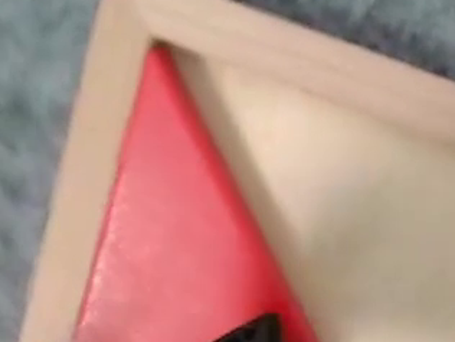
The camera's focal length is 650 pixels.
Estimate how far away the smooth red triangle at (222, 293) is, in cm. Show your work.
Real size ≈ 4.2 cm
Edge pixels: (96, 260), (305, 316)
Size in pixels = sqrt((305 - 96)^2 + (316 - 260)^2) = 216 px
Distance = focal length * real size / size in pixels = 650 * 4.2 / 216 = 12.6 cm
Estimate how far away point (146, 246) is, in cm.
12.4
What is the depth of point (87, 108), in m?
0.115
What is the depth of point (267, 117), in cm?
12.1
